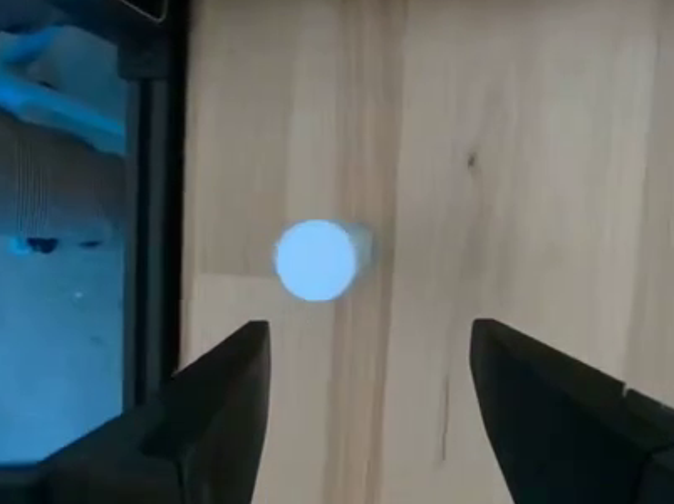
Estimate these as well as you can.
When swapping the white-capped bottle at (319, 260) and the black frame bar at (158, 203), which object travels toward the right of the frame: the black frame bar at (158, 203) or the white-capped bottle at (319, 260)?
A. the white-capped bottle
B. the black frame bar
B. the black frame bar
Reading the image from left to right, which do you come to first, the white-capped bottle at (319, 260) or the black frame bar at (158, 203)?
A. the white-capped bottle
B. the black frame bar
B. the black frame bar
